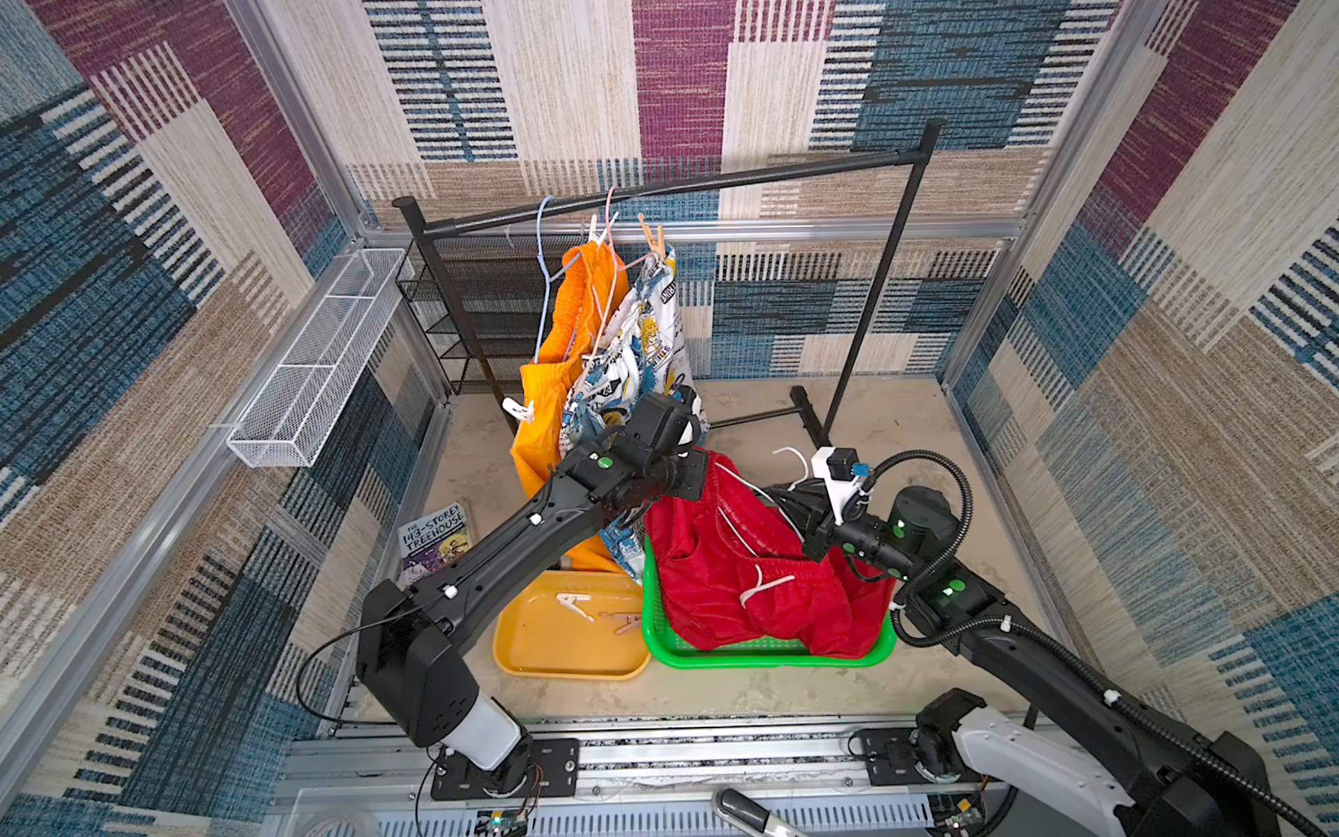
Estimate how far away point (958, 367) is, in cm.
121.5
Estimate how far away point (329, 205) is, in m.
0.886
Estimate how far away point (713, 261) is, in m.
1.037
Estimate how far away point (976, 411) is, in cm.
117.6
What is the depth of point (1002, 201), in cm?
94.2
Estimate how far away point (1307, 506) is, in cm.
55.4
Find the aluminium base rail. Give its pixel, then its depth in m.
(644, 784), 0.740 m
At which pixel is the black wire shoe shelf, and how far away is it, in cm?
(489, 273), 104.3 cm
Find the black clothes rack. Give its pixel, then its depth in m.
(427, 223), 0.587 m
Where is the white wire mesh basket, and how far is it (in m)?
(291, 417), 0.721 m
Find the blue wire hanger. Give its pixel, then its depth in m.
(549, 279), 0.654 m
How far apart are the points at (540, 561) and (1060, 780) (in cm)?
55.2
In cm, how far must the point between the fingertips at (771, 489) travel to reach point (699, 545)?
15.5
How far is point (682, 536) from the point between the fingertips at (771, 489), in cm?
16.6
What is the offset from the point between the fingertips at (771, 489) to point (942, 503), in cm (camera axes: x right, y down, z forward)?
15.8, -0.1, -15.3
